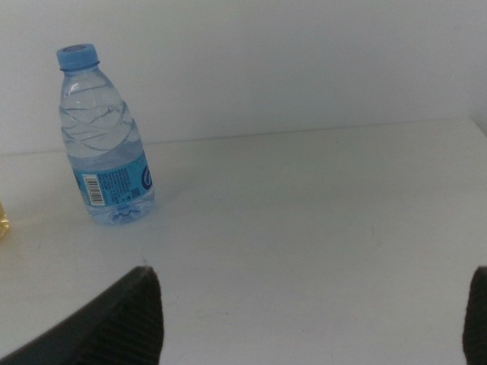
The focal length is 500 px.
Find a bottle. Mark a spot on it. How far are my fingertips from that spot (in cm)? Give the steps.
Where the fingertips would meet: pixel (311, 308), depth ≈ 11.9 cm
Bottle: pixel (101, 132), depth ≈ 44.2 cm
Forward = object depth - fingertip depth = 44.2 - 11.9 = 32.3 cm
Right of the fingertips ≈ -16.4 cm
Down from the fingertips ≈ -6.8 cm
Total distance = √(forward² + right² + down²) = √(32.3² + (-16.4)² + (-6.8)²) = 36.9 cm
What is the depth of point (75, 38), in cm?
58.7
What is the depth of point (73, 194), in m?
0.55
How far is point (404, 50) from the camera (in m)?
0.59
